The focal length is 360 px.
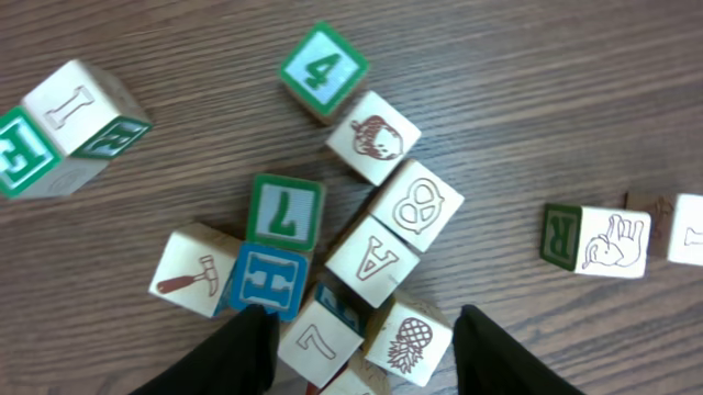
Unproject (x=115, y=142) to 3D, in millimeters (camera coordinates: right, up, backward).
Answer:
(-113, 27, -169)

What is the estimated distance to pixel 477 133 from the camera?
0.182 meters

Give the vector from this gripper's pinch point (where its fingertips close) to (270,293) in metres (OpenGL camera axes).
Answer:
(-0.035, -0.008, -0.059)

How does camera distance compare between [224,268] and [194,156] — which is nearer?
[224,268]

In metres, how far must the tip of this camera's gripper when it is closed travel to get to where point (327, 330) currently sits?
0.066

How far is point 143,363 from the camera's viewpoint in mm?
186

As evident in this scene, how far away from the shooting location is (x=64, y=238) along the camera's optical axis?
0.184m

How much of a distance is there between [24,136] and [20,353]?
0.390 ft

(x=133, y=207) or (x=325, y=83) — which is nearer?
(x=325, y=83)

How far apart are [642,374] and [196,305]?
0.230 metres

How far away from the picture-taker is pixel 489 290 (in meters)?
0.186

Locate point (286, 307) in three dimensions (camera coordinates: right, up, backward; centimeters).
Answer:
(-2.9, -4.8, -15.5)

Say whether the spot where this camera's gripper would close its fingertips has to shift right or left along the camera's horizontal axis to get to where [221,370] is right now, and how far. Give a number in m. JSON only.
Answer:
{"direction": "left", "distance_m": 0.025}

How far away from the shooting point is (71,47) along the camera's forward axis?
0.180 m

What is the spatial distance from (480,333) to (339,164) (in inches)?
4.80

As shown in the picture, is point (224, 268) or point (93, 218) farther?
point (93, 218)

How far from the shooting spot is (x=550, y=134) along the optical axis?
182 mm

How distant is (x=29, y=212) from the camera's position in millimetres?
183

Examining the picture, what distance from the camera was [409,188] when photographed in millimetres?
153

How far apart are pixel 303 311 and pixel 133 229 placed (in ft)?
0.335

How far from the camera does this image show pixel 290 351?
156mm

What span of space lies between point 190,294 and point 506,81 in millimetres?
182

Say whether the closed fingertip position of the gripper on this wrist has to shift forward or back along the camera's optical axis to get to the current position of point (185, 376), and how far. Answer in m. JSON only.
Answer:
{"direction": "back", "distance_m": 0.033}

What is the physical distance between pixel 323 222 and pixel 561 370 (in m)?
0.149

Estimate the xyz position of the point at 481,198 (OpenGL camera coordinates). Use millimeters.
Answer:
(66, 0, -184)
